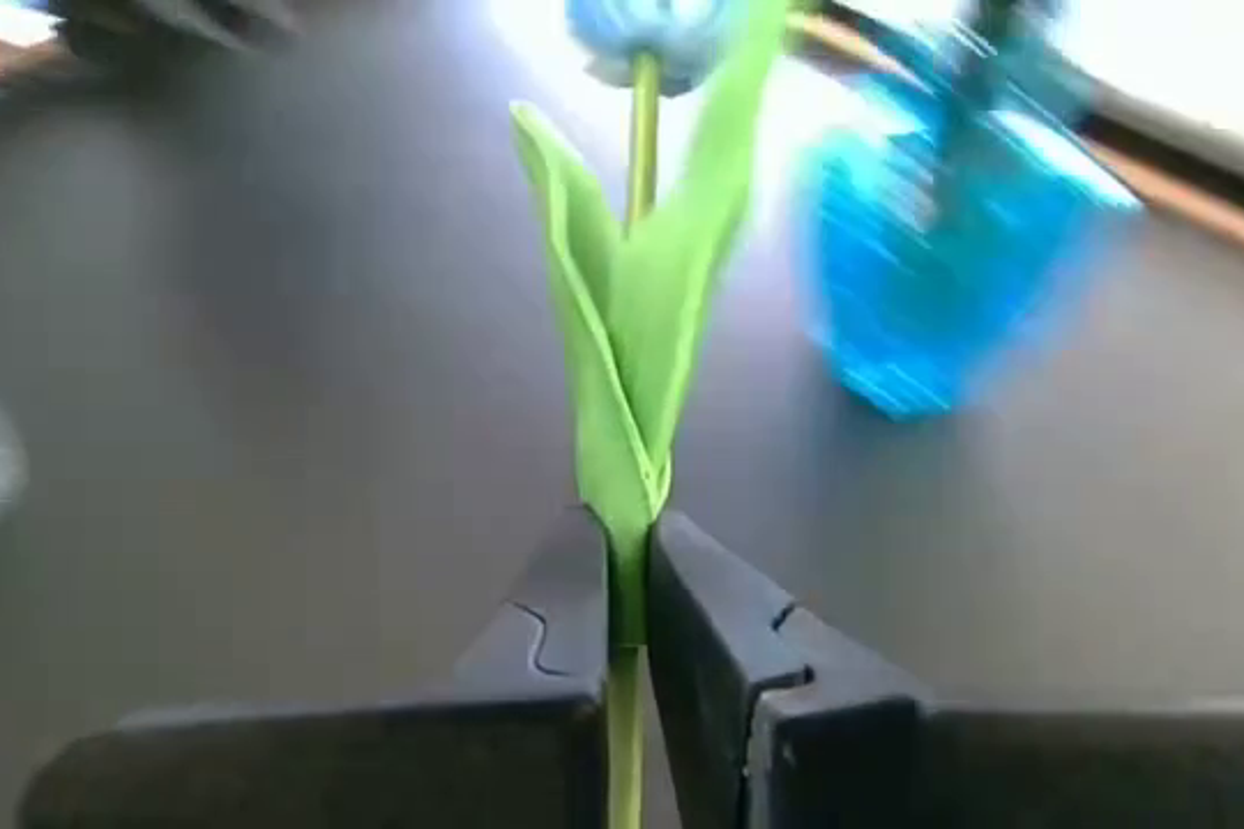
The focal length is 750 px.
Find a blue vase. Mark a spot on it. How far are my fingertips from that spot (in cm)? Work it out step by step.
Where the fingertips would meet: at (651, 541), depth ~ 10.9 cm
Blue vase: at (957, 233), depth ~ 21.2 cm
Forward = object depth - fingertip depth = 21.2 - 10.9 = 10.3 cm
Right of the fingertips ~ 9.7 cm
Down from the fingertips ~ -7.0 cm
Straight-line distance = sqrt(forward**2 + right**2 + down**2) = sqrt(10.3**2 + 9.7**2 + (-7.0)**2) = 15.8 cm
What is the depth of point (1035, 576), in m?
0.228
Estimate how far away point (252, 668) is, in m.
0.243
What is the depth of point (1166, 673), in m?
0.207
